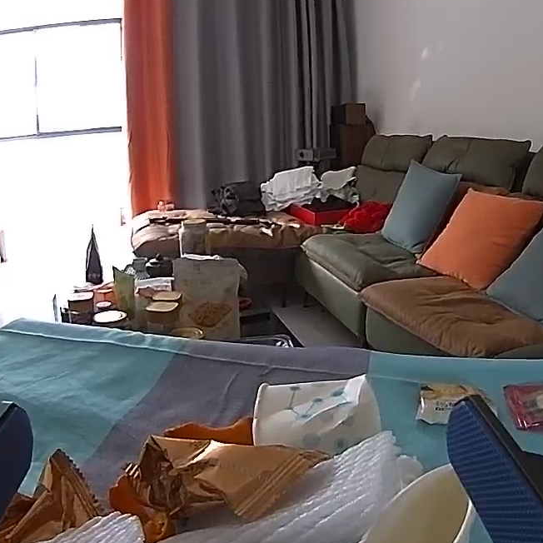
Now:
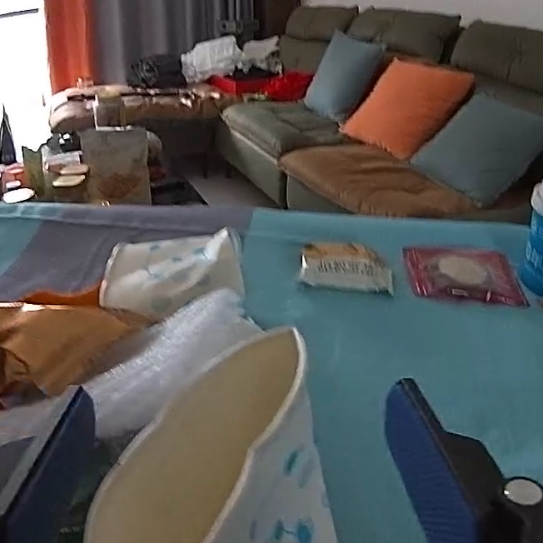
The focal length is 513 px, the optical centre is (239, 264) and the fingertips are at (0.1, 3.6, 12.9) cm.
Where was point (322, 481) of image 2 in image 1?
out of view
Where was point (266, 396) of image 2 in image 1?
[441, 520]
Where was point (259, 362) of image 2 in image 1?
[431, 494]
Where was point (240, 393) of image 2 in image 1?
[419, 518]
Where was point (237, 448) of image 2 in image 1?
out of view
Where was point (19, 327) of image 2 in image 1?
[213, 461]
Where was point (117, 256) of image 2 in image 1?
[261, 395]
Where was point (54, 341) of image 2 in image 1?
[248, 474]
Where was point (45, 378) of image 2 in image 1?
[241, 504]
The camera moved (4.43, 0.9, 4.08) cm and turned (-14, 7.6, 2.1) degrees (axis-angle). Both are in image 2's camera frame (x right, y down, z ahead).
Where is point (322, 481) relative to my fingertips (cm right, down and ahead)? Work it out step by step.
Same point in image 1: out of view, so can't triangulate
Estimated depth: about 14.0 cm
Right of the camera: about 2.4 cm
Down from the camera: about 6.4 cm
From the fingertips = (right, down, depth) - fingertips = (2.4, 6.4, 14.0) - (0.1, 3.6, 12.9) = (2.3, 2.8, 1.1) cm
Between the fingers? no
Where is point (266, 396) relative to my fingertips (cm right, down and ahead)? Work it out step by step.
Same point in image 1: (441, 520)
Lens distortion: too large to triangulate
Estimated depth: about 14.5 cm
Right of the camera = (x - centre x) * depth / focal length = (266 - 239) * 14.5 / 513 = 0.8 cm
Down from the camera = (y - centre y) * depth / focal length = (396 - 264) * 14.5 / 513 = 3.7 cm
From the fingertips = (right, down, depth) - fingertips = (0.8, 3.7, 14.5) - (0.1, 3.6, 12.9) = (0.7, 0.1, 1.6) cm
Between the fingers? maybe
